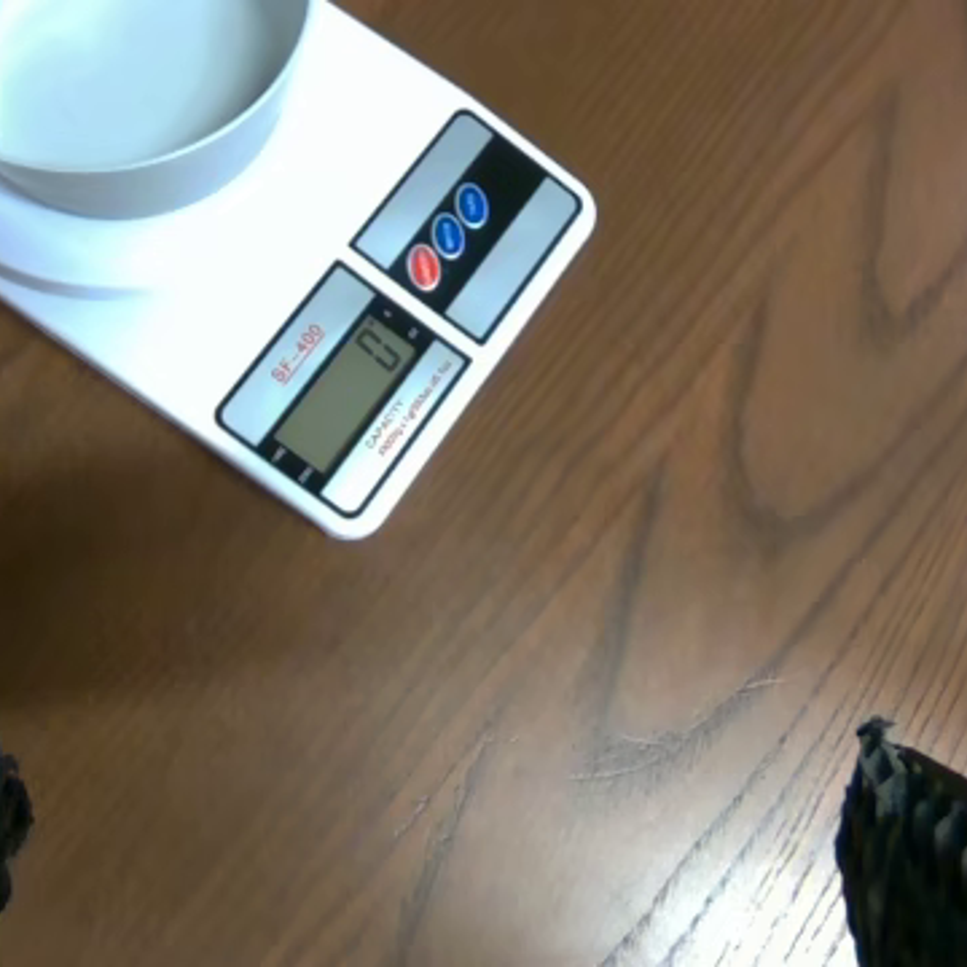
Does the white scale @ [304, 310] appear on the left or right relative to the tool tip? left
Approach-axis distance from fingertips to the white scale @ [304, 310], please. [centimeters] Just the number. 20.6
